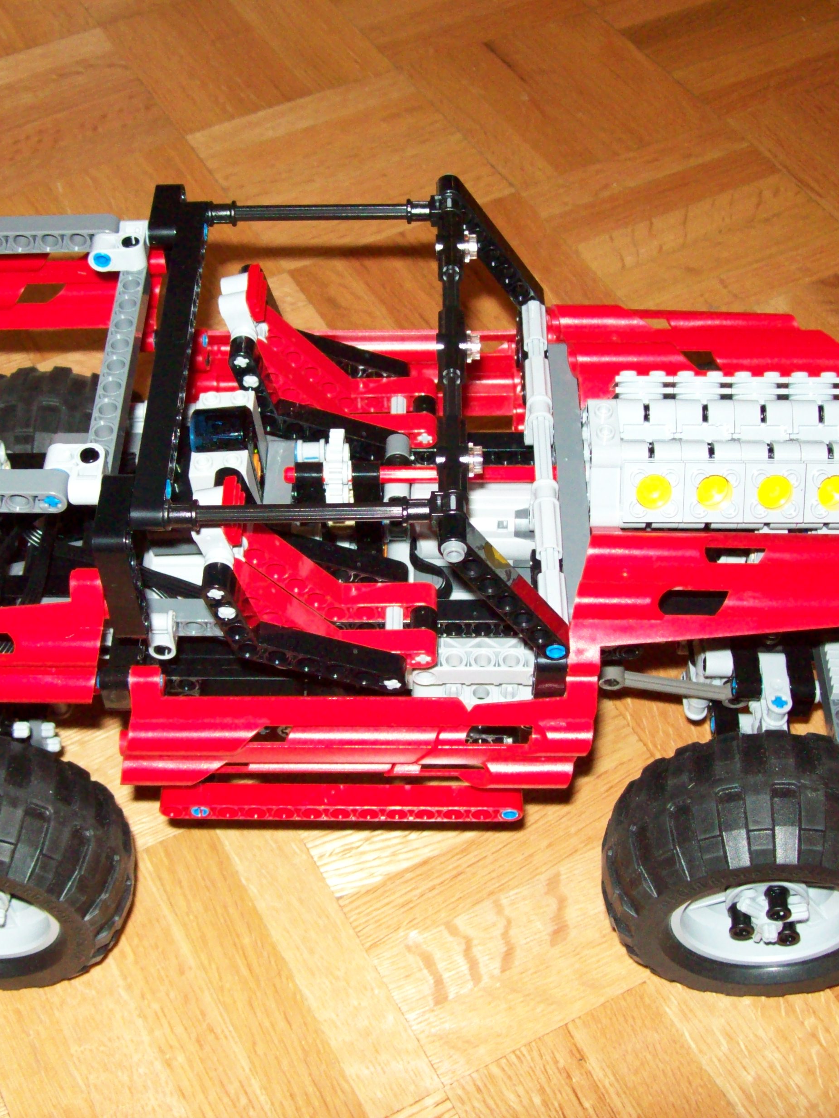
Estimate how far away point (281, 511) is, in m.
0.366
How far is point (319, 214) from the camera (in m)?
0.436
